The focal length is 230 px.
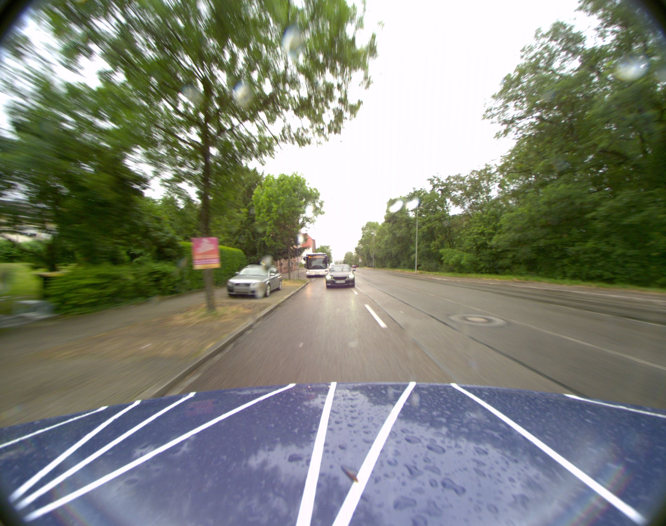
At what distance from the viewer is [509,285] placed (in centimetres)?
1839

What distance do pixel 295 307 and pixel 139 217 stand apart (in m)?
6.09

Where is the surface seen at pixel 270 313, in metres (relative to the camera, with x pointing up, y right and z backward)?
(-1.60, -2.14, -7.84)

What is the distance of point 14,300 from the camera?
8057 millimetres

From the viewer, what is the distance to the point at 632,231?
13052 millimetres

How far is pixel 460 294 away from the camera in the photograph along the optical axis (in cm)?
1225

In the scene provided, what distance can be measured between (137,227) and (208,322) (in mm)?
4063

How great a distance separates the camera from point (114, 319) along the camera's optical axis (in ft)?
21.1

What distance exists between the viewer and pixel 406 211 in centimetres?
4206

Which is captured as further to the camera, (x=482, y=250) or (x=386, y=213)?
(x=386, y=213)

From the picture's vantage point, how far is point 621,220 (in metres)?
13.2

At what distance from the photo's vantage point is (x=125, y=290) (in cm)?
729

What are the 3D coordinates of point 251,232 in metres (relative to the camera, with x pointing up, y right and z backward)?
(2.75, -6.84, -19.33)

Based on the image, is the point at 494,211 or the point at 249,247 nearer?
the point at 249,247

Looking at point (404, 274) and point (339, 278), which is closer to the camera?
point (339, 278)

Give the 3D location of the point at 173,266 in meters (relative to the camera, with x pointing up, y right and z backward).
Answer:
(-0.03, -7.12, -10.32)

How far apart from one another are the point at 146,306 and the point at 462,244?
3398cm

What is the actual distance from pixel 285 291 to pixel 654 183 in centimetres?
2518

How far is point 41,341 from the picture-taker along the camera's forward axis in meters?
4.64

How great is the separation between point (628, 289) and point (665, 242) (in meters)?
2.94

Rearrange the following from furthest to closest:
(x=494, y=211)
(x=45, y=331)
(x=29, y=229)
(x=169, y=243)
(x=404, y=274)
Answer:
(x=404, y=274) > (x=494, y=211) > (x=169, y=243) > (x=29, y=229) > (x=45, y=331)

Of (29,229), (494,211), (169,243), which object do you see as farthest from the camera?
(494,211)

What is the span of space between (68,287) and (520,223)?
2425 cm
